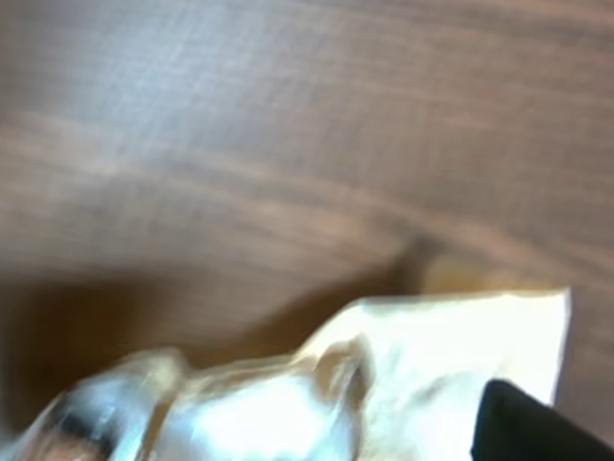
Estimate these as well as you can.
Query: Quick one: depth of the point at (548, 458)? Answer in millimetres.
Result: That's 76 mm.
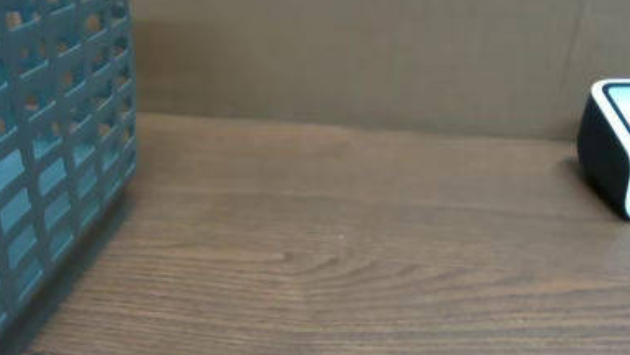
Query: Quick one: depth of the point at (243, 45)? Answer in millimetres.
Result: That's 612 mm.
